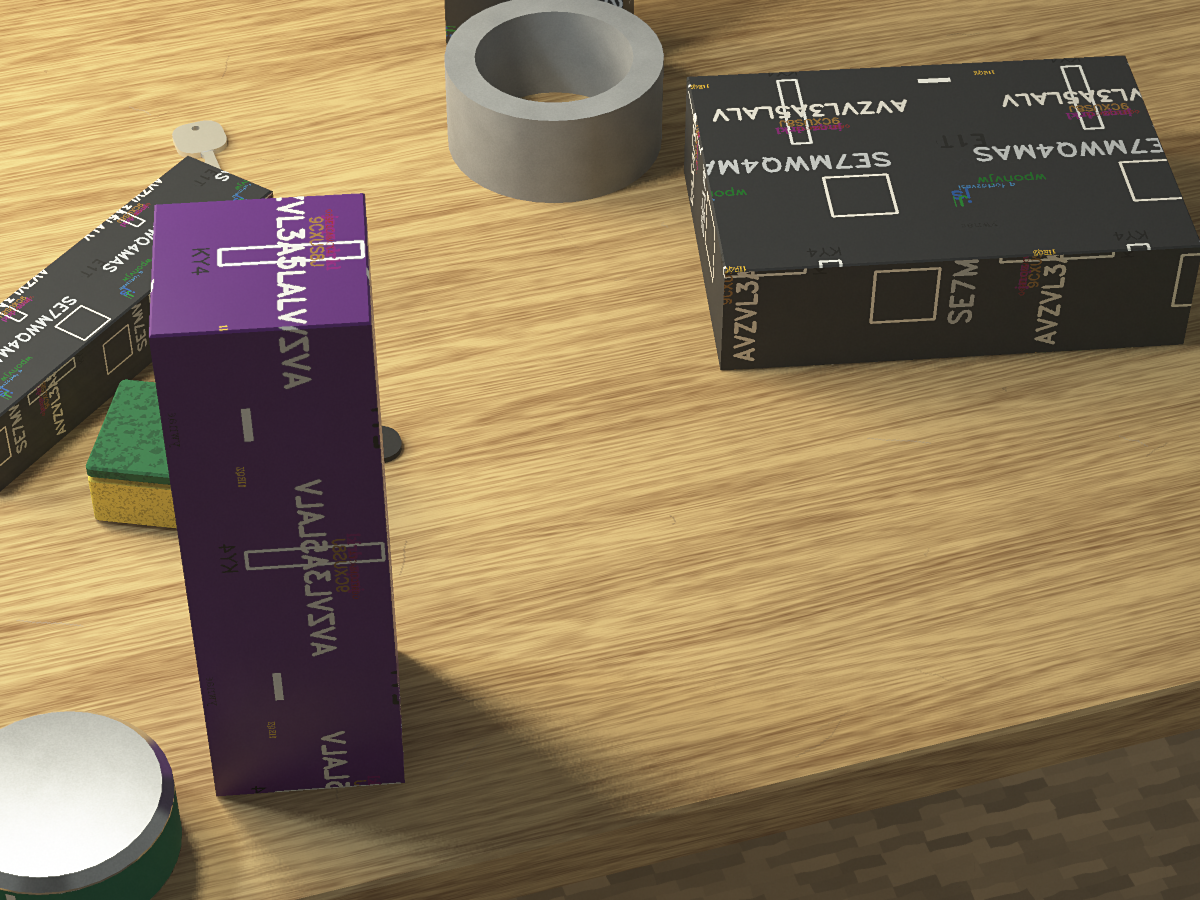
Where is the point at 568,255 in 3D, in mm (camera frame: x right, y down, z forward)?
(-15, -91, 1248)

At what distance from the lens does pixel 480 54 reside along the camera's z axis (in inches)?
51.09

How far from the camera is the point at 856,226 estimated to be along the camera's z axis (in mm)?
1173

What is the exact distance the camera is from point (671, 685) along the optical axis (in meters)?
1.052

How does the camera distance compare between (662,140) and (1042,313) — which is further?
(662,140)

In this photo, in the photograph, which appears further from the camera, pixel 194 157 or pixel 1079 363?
pixel 194 157

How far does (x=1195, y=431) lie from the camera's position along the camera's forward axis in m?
1.161

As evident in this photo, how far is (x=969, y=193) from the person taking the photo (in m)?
1.190

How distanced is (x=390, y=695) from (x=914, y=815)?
3.509 feet

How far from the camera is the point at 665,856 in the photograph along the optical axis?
102.2 centimetres

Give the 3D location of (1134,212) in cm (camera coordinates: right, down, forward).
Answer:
(23.5, -10.5, 118.0)

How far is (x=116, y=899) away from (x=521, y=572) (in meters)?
0.228

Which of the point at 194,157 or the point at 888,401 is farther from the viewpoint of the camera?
the point at 194,157

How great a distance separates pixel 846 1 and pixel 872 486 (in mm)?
368

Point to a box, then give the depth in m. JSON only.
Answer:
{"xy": [935, 213], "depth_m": 1.179}

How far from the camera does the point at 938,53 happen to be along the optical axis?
1.369 metres

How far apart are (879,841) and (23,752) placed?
1.088 m

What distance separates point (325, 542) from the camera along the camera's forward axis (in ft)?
3.031
